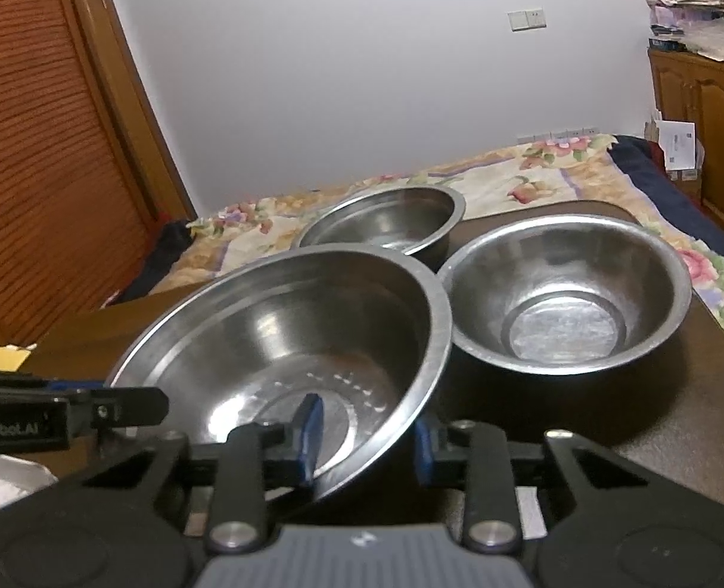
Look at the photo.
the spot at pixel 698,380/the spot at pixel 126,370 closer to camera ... The spot at pixel 698,380
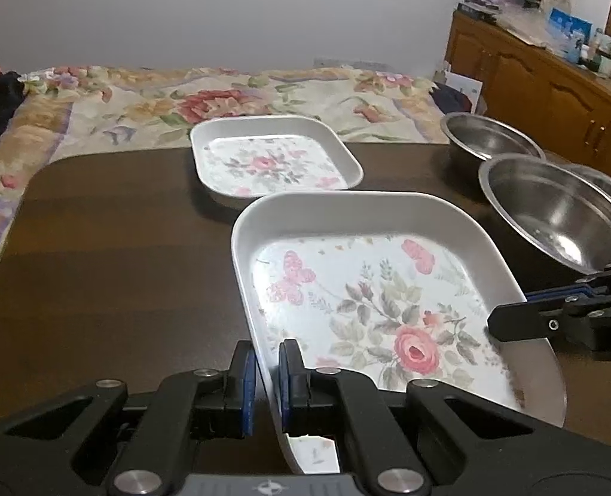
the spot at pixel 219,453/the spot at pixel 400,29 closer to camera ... The spot at pixel 219,453
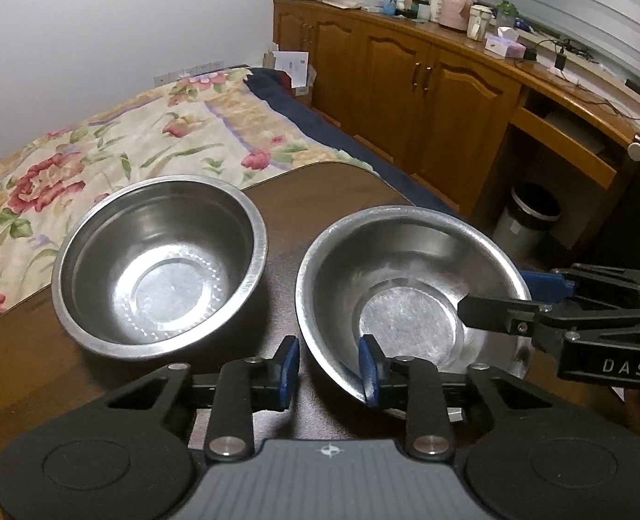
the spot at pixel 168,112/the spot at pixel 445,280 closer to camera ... The spot at pixel 445,280
